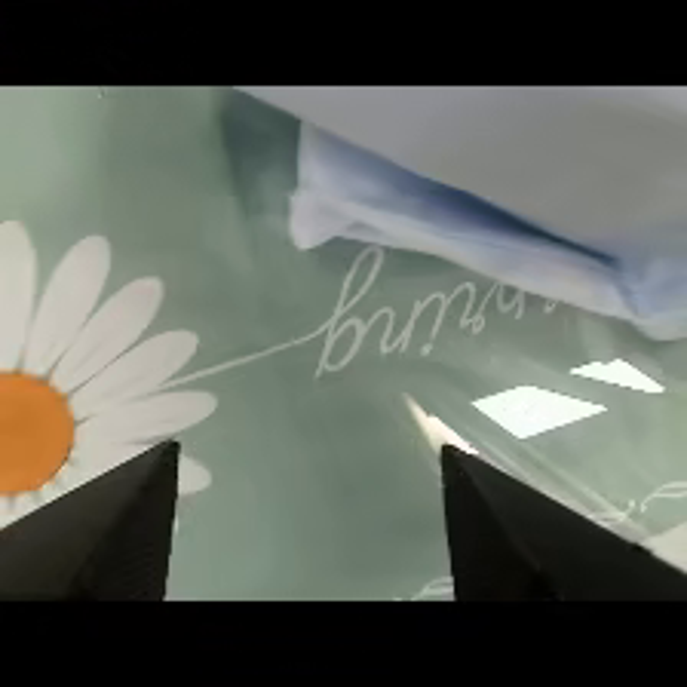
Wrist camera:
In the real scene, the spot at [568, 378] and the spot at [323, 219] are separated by 0.119 m, point to point.
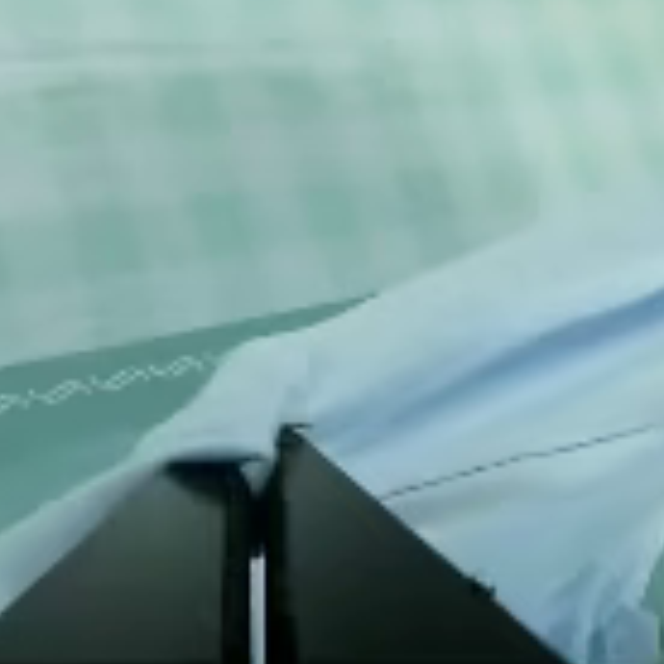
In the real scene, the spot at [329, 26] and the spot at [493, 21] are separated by 0.147 m, point to point.
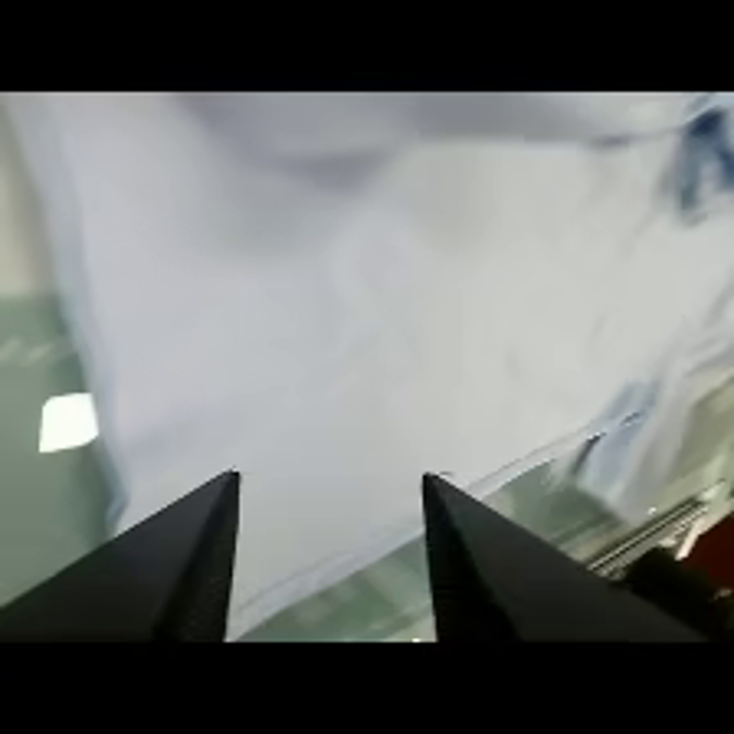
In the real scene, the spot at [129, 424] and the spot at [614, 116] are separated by 0.282 m, point to point.
